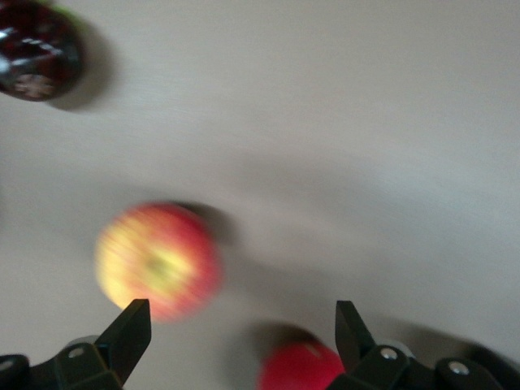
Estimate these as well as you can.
Query: Is the apple at [156, 252] to the gripper's left or to its right?
Result: left
Query: How much up-down offset separates the apple at [156, 252] from the TCP's approach line in the tool frame?
Result: up by 2.8 cm
Query: How far ahead of your fingertips is the apple at [156, 252], counting only the way the gripper faces?
Result: 2.4 cm
